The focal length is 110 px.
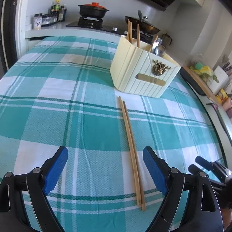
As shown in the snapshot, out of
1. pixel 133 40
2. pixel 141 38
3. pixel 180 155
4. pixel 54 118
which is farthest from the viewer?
pixel 141 38

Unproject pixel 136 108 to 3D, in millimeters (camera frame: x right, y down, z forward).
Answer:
(50, -19, 264)

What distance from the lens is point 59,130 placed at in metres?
0.169

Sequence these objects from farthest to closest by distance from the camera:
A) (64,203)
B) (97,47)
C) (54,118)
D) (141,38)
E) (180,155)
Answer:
1. (141,38)
2. (97,47)
3. (180,155)
4. (54,118)
5. (64,203)

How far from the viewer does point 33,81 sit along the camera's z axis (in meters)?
0.211

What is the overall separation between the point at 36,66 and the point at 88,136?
0.282m

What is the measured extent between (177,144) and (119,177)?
175 millimetres

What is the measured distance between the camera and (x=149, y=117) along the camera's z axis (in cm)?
26.1

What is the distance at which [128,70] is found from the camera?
0.236m

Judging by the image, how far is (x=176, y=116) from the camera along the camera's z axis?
0.310m

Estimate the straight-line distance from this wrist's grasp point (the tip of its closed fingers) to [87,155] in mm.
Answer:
51

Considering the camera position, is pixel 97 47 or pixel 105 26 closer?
pixel 97 47

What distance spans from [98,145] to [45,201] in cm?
14.0

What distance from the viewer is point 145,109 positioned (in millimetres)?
274

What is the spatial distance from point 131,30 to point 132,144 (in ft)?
1.030

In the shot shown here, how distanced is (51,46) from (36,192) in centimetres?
54.0

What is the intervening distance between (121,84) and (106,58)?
0.658 ft

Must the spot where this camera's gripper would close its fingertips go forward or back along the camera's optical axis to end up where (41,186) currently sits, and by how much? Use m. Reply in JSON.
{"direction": "back", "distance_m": 0.080}

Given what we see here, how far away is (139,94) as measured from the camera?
301mm

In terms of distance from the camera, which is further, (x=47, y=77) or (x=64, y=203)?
(x=47, y=77)

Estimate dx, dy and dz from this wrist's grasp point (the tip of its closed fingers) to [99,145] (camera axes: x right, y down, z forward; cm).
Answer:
(-1.3, 1.2, 5.0)

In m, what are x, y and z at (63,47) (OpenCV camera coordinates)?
(-0.217, -0.296, 0.368)

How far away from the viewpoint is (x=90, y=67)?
314 millimetres

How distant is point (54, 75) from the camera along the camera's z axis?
0.802ft

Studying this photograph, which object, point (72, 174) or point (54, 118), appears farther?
point (54, 118)

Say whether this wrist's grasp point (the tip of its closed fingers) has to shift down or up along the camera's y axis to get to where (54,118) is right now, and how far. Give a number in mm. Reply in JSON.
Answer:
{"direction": "up", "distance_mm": 34}

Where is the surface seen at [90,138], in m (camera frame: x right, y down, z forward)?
(-0.042, 0.038, 0.181)
